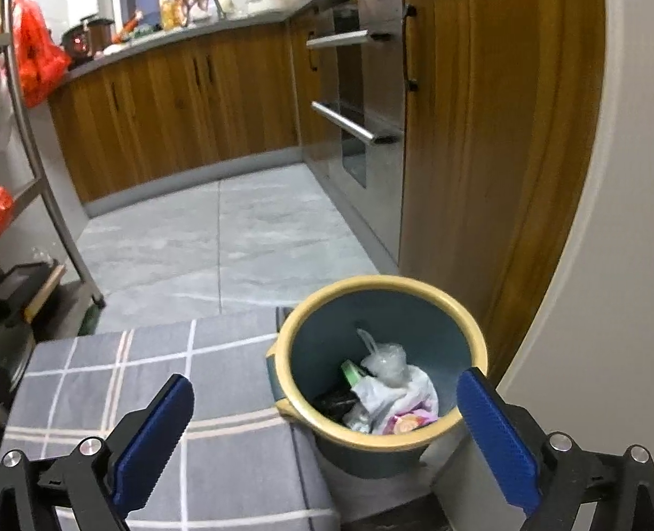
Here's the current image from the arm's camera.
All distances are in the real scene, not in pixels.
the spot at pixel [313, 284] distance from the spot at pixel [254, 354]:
48cm
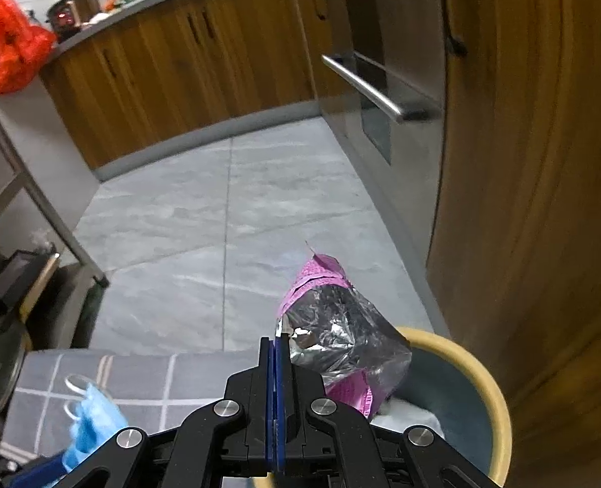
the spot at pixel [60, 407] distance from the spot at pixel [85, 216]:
118cm
